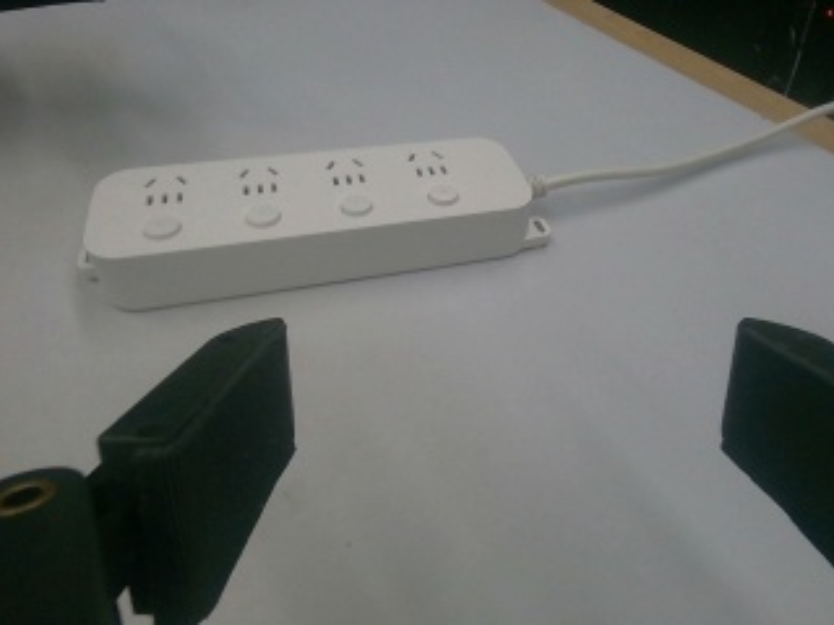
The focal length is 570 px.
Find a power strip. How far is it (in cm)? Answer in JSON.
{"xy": [204, 230], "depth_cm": 24.5}
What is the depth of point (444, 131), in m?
0.378
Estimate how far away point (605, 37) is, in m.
0.511
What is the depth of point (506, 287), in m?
0.280
